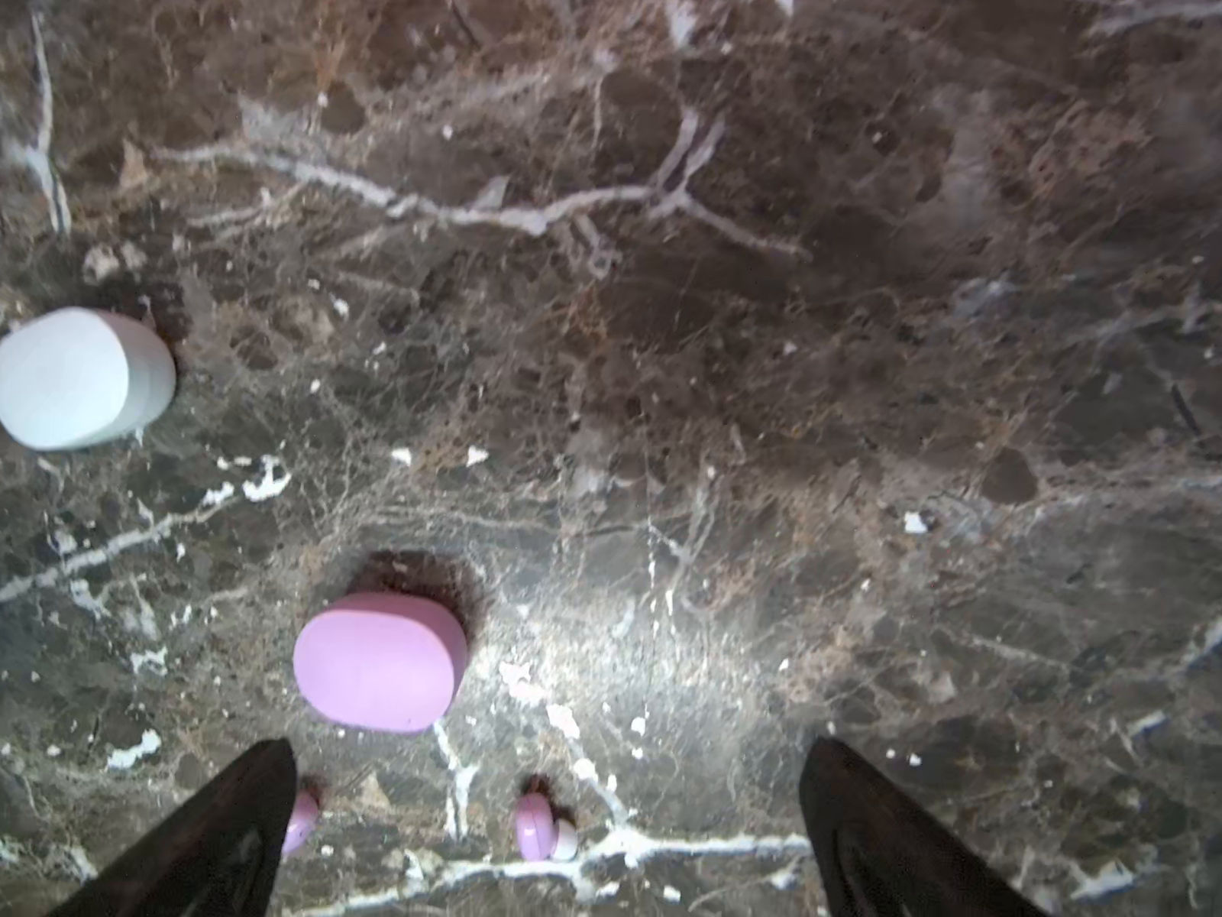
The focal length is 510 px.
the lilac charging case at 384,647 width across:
61 millimeters
